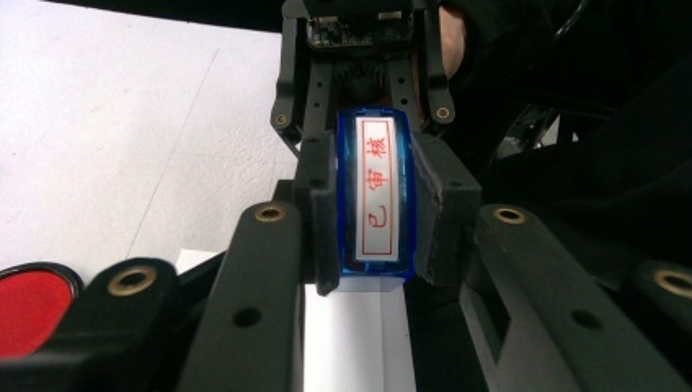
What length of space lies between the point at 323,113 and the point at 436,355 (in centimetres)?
17.7

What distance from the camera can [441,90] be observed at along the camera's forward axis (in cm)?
15.2

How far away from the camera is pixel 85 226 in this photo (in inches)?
10.13

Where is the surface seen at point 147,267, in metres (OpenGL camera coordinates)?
(-0.036, -0.013, -0.064)

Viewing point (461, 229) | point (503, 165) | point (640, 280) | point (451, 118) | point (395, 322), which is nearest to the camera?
point (640, 280)

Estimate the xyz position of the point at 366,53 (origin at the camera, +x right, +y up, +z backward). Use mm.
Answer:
(9, 66, -163)

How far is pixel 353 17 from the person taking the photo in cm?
16.4

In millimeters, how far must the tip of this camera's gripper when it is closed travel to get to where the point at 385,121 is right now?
20

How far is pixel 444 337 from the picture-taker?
0.804 ft

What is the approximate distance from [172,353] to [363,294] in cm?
20.4

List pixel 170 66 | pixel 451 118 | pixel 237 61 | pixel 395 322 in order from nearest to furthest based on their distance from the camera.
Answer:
pixel 451 118
pixel 395 322
pixel 170 66
pixel 237 61

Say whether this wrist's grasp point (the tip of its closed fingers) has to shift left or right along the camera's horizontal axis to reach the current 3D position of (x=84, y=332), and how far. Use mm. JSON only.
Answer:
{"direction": "left", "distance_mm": 42}

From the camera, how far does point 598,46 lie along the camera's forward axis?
315 millimetres

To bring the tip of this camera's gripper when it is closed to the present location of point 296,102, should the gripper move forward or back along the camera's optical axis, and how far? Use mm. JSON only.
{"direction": "forward", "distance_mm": 55}

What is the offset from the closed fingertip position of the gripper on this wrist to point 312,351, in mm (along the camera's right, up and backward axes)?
(-26, -104, -117)

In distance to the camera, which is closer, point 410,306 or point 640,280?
point 640,280

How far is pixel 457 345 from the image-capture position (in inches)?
9.54

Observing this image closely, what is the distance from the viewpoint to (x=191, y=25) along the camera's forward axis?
462mm

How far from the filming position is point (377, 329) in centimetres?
24.1

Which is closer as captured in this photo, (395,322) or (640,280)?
(640,280)

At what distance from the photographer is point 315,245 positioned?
0.292ft

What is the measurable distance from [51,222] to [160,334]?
0.271m

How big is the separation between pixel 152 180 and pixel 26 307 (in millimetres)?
120

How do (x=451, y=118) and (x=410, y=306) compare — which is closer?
(x=451, y=118)

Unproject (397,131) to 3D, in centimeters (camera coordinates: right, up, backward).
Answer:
(1.6, 2.0, -10.8)

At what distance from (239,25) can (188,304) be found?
0.513m

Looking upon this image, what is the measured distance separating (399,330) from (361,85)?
6.47 inches
